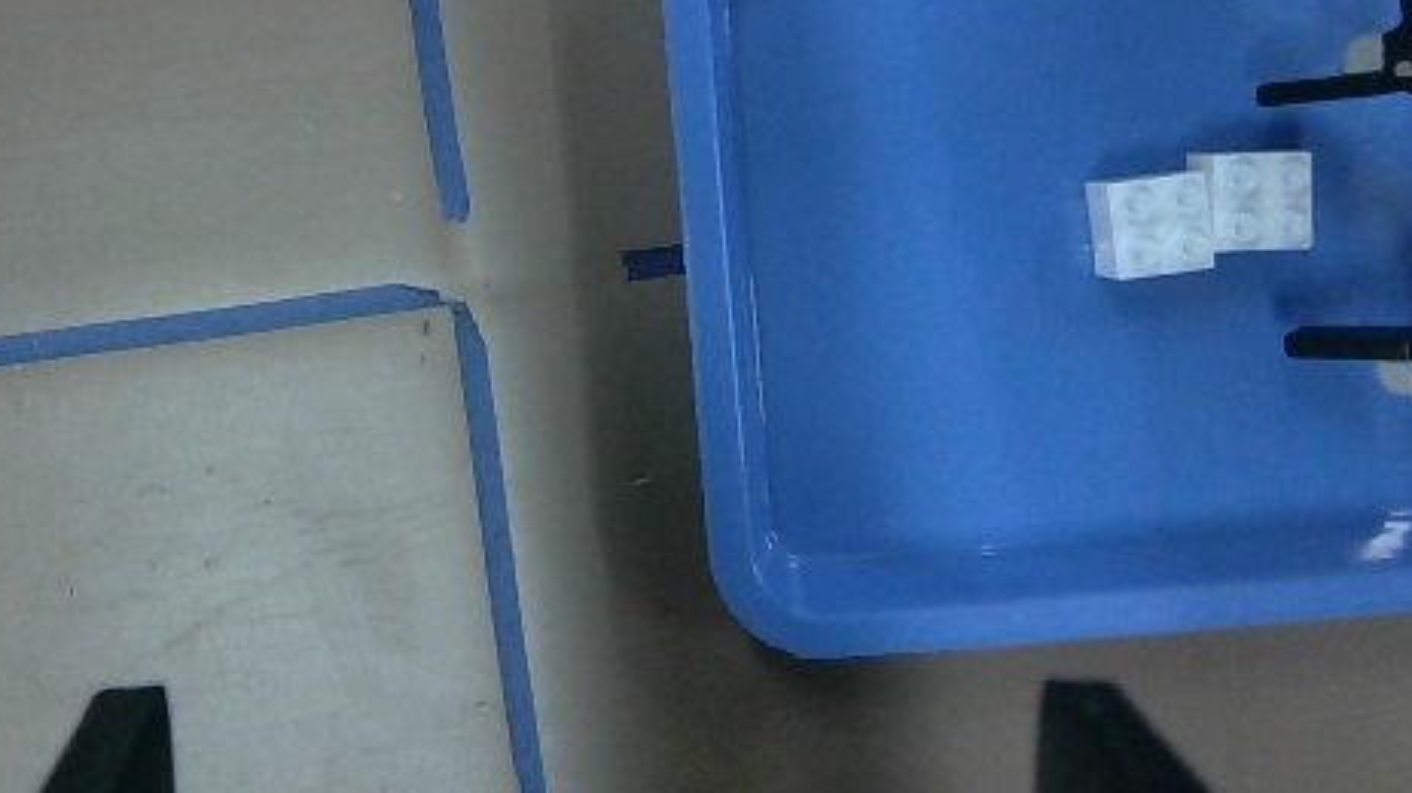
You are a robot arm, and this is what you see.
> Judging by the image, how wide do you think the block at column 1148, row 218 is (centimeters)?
roughly 3.6 centimeters
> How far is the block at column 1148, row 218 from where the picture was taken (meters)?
The depth is 0.462 meters.
